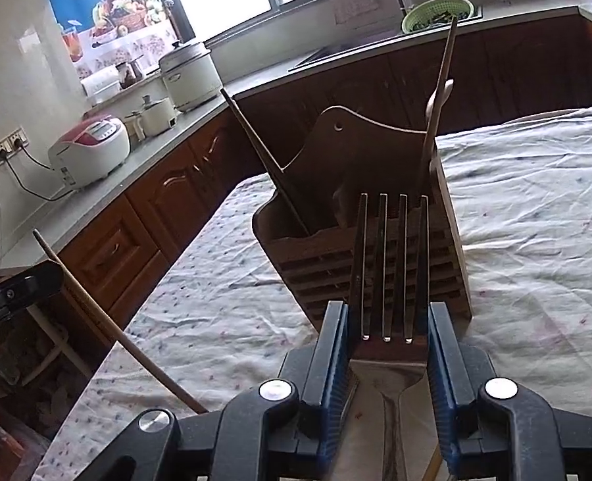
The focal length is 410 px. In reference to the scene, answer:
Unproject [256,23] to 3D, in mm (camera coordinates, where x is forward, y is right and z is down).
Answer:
(2100, -276, -1230)

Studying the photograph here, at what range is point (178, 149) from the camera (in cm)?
145.3

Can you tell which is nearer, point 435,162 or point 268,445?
point 268,445

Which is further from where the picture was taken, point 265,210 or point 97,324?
point 97,324

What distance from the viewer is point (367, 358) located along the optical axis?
0.11 m

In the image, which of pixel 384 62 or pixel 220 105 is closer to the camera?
pixel 384 62

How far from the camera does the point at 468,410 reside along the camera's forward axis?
0.229ft

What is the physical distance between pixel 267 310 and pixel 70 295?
0.87 metres

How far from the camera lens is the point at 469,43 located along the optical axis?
1.18 meters

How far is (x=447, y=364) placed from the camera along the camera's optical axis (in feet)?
0.27

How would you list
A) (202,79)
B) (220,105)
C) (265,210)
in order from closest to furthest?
(265,210) < (220,105) < (202,79)

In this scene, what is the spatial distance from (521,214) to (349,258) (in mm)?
214

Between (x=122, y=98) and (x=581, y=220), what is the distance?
2.04m

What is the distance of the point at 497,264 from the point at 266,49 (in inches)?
83.51

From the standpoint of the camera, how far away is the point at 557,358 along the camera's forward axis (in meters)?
0.24

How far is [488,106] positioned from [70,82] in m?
1.82

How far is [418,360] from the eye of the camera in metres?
0.10

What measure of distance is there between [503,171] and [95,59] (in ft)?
6.92

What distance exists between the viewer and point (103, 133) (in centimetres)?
133.8

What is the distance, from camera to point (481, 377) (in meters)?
0.08

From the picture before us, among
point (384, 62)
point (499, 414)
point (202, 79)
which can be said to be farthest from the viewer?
point (202, 79)

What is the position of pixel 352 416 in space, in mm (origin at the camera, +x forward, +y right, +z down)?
(296, 39, 139)

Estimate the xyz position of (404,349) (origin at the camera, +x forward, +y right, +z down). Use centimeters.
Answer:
(10.8, 2.9, 3.1)
